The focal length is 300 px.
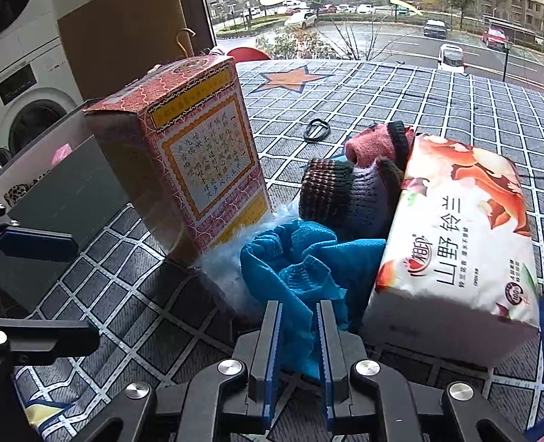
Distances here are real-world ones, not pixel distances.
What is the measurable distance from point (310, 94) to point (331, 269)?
39.7 centimetres

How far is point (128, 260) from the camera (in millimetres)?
271

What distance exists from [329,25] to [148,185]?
112.7 centimetres

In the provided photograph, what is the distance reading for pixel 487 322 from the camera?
0.116m

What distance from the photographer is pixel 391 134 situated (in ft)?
0.804

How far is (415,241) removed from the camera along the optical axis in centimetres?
14.4

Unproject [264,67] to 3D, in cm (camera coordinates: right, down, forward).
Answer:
(-2.3, -35.6, 63.9)

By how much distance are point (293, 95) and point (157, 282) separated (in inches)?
15.22

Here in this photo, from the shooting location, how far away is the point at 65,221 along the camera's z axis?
27.3 centimetres

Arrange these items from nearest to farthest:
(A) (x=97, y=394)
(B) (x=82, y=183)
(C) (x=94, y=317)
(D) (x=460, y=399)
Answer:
(D) (x=460, y=399), (A) (x=97, y=394), (C) (x=94, y=317), (B) (x=82, y=183)

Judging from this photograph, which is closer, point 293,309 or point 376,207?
point 293,309

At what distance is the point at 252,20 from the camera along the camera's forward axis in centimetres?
111.9

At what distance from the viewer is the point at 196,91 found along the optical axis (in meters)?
0.155

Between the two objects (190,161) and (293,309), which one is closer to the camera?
(293,309)

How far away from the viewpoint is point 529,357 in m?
0.130

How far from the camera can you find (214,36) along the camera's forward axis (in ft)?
4.148

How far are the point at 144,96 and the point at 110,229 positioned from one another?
0.220 meters

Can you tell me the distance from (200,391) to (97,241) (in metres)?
0.304

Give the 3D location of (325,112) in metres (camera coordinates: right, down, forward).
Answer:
(0.075, -0.158, 0.416)

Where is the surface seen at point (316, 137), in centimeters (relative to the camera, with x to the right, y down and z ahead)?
(5.3, -10.2, 35.9)

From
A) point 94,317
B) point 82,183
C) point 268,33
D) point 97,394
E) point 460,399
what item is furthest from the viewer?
point 268,33

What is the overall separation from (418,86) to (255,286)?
47.8 centimetres

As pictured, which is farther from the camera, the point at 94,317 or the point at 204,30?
the point at 204,30
